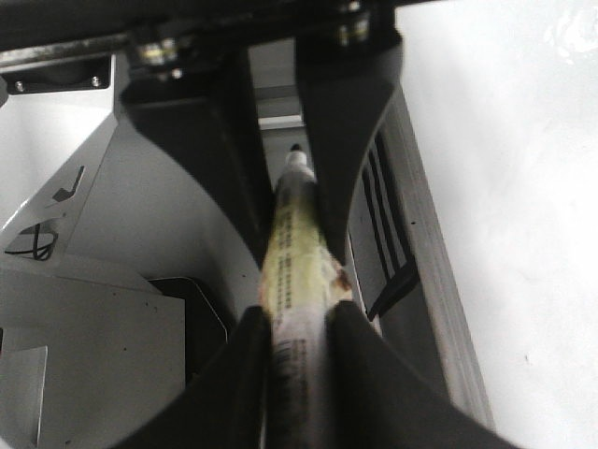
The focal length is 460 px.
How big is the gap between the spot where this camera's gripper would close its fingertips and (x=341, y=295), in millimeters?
15

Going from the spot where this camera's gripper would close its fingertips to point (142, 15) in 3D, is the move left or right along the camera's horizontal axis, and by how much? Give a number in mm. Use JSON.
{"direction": "left", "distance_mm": 34}

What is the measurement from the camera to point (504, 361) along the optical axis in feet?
0.781

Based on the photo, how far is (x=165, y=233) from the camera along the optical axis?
1182 millimetres

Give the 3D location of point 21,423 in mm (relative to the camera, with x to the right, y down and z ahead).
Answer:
(-272, 201, 443)

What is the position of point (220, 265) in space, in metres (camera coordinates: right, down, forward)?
(-0.206, 0.126, 1.148)

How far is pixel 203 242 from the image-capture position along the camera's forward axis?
3.845 ft

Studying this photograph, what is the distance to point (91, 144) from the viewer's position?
1.417 ft

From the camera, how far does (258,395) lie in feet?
0.284

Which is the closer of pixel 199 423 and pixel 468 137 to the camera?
pixel 199 423

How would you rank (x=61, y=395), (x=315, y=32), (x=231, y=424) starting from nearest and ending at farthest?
(x=231, y=424) → (x=315, y=32) → (x=61, y=395)

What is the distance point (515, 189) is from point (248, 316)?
0.196m

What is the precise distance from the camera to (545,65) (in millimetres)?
249

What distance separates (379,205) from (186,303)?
0.598m

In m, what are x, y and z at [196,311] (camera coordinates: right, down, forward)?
(-0.221, 0.202, 0.956)

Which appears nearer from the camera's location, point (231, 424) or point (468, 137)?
point (231, 424)

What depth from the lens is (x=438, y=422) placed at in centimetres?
6.6

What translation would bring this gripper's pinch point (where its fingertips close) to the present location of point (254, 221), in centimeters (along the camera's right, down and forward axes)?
(-1.4, -3.0, 1.0)

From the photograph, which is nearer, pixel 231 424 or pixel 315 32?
pixel 231 424

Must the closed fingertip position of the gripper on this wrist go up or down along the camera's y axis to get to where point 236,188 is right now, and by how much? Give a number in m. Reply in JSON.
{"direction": "up", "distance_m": 0.039}

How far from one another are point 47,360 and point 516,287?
48.1 cm

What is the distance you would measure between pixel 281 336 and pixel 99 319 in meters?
0.590

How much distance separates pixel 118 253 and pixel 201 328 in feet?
1.198

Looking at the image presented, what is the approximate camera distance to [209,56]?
9.5 centimetres

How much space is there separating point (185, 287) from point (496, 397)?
2.680 feet

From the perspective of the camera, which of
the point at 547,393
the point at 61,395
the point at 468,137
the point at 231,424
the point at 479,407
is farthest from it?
the point at 61,395

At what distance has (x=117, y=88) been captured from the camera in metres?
0.421
